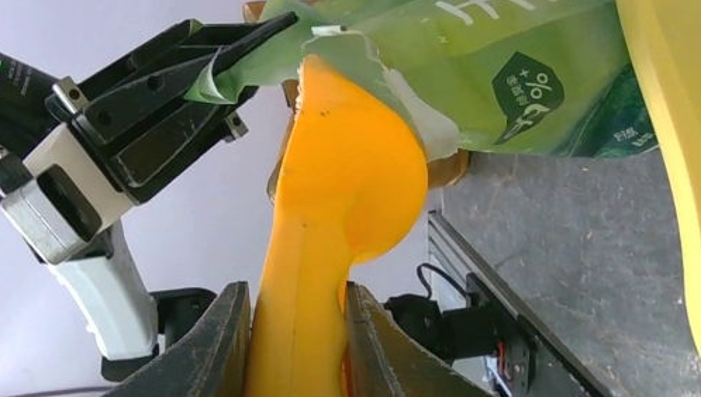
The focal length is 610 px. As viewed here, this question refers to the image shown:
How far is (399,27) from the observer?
0.234m

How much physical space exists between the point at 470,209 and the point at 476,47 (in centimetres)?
62.3

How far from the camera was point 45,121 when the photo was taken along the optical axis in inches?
14.53

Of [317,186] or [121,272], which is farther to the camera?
[121,272]

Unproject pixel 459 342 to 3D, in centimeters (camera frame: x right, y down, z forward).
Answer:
(13.0, 17.4, 73.7)

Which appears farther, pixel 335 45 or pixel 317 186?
pixel 335 45

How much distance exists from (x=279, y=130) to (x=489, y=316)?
43.2cm

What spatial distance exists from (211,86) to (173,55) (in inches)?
2.30

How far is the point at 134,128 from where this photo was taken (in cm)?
32.4

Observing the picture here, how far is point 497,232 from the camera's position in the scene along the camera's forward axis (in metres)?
0.751

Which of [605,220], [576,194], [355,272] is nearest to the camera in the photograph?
[605,220]

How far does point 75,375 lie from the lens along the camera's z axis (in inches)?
40.55

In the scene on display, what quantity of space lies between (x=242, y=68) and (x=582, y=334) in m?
0.423

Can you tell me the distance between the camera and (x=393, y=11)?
0.248 m

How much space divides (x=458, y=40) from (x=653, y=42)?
0.066 meters

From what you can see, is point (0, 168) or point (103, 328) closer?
point (0, 168)

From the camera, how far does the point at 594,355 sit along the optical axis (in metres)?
0.550

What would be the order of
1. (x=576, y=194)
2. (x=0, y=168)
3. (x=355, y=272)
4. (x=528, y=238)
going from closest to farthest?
(x=0, y=168), (x=576, y=194), (x=528, y=238), (x=355, y=272)

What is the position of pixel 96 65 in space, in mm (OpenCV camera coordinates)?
(-377, -197, 878)

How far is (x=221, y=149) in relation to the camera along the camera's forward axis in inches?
37.51

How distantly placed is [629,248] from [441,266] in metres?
0.546

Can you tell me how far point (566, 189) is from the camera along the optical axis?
0.565 m

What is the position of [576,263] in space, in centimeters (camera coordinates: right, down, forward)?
(20.4, 6.0, 56.5)
